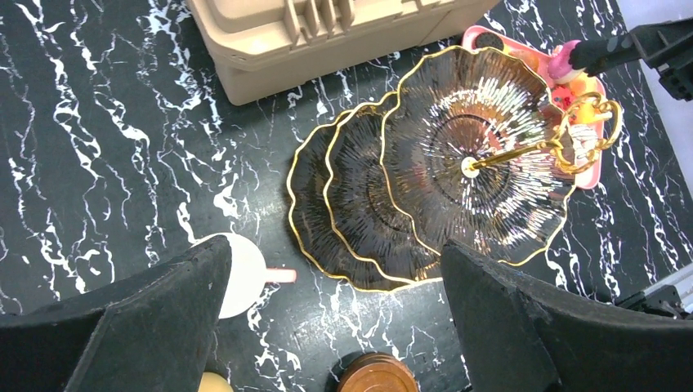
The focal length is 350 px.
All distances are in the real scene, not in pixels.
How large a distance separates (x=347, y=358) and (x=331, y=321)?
54 mm

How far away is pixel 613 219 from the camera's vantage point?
0.629 meters

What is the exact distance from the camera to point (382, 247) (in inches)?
13.66

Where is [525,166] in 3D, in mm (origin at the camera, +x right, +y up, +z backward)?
(140, 25, -266)

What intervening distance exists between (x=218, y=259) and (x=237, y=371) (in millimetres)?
361

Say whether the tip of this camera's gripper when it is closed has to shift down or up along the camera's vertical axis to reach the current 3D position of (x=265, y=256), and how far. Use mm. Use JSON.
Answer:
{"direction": "down", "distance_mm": 56}

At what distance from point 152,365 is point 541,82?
31.0cm

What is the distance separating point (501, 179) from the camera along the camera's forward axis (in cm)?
26.7

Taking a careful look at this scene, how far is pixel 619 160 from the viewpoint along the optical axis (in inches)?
25.71

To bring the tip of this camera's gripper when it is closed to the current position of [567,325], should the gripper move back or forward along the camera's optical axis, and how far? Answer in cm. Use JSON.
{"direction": "back", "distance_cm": 8.3}

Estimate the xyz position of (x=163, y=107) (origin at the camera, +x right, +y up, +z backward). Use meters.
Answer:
(-0.226, 0.118, -0.448)

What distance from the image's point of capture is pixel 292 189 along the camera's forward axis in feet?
1.465

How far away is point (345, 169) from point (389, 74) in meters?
0.265

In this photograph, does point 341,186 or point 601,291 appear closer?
point 341,186

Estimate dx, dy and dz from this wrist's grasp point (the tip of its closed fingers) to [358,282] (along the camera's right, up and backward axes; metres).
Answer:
(0.026, -0.087, -0.300)

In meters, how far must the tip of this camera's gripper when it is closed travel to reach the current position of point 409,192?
0.112

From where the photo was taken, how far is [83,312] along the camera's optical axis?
0.226 ft

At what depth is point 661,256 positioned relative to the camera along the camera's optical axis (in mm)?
649

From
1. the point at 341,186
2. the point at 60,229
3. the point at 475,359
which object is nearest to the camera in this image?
the point at 475,359

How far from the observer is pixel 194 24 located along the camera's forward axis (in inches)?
18.61

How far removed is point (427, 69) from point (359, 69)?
0.970 feet

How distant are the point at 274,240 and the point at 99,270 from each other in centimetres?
20.4

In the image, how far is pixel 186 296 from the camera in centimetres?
10.6

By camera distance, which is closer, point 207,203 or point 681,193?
point 207,203

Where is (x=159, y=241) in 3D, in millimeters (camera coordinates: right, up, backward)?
(-219, -51, -426)

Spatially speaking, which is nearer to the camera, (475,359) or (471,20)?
(475,359)

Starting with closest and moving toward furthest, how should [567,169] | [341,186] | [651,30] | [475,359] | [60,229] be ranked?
[475,359] → [567,169] → [341,186] → [60,229] → [651,30]
